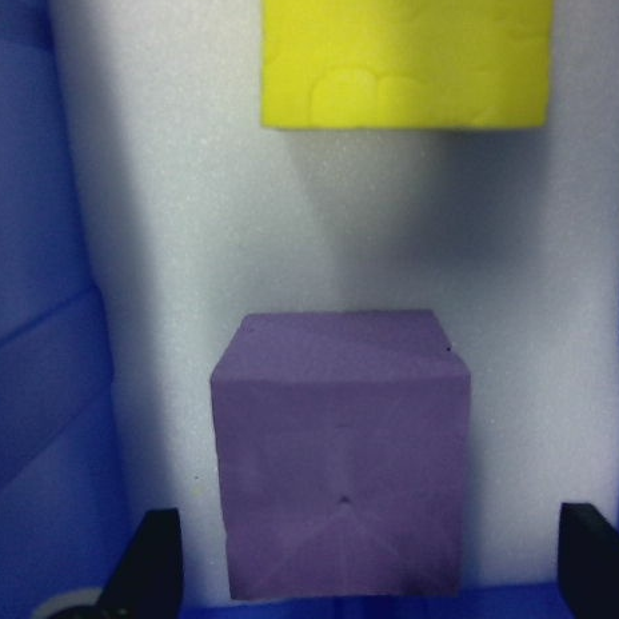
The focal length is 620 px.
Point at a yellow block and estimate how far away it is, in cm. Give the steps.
Pixel: (407, 52)
Edges: (262, 54), (548, 54)
Size in the image = 548 - 262 = 286 px
Actual size: about 5.8 cm
Depth = focal length * actual size / size in the image = 620 * 5.8 / 286 = 12.6 cm
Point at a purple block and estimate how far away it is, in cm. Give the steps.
Pixel: (340, 451)
Edges: (218, 458), (469, 451)
Size in the image = sqrt((469 - 218)^2 + (458 - 451)^2) = 251 px
Actual size: about 5.9 cm
Depth = focal length * actual size / size in the image = 620 * 5.9 / 251 = 14.6 cm
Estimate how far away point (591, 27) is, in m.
0.18
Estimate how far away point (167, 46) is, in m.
0.18
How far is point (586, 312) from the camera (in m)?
0.20
